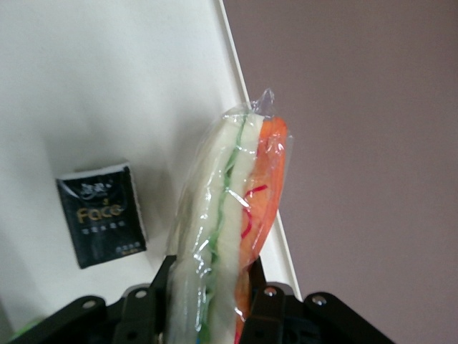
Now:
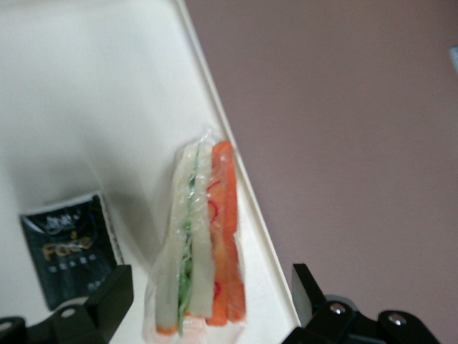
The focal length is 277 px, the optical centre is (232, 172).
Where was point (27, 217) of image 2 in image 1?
[64, 181]
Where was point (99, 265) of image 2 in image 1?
[127, 231]
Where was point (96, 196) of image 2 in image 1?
[126, 168]
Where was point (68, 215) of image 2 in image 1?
[101, 183]
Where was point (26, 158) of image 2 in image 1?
[60, 125]
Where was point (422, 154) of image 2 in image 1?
[425, 153]
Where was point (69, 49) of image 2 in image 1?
[105, 22]
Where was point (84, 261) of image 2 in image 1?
[114, 227]
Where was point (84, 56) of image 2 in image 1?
[119, 31]
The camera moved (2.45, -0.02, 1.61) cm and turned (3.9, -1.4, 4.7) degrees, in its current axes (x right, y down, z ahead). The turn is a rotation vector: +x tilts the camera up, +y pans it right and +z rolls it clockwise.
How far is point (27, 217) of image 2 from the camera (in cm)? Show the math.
Same point in image 1: (64, 181)
Lens distortion: small
With the camera's turn undone = (64, 181) rotated by (-3.9, 1.4, -4.7) degrees = (74, 213)
Parallax in x = 74 - 27 = 47 px
Pixels from centre = 74 - 232 = -158 px
Depth = (focal length × move right - pixels from centre × move ahead) / parallax = (277 × 2.45 - (-158) × 1.61) / 47 = (678.65 - (-254.38)) / 47 = 933.03 / 47 = 19.9 cm
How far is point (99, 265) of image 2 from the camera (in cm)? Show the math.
Same point in image 1: (127, 231)
Lens distortion: small
With the camera's turn undone = (127, 231) rotated by (-3.9, 1.4, -4.7) degrees = (139, 259)
Parallax in x = 139 - 99 = 40 px
Pixels from centre = 139 - 232 = -93 px
Depth = (focal length × move right - pixels from centre × move ahead) / parallax = (277 × 2.45 - (-93) × 1.61) / 40 = (678.65 - (-149.73)) / 40 = 828.38 / 40 = 20.7 cm
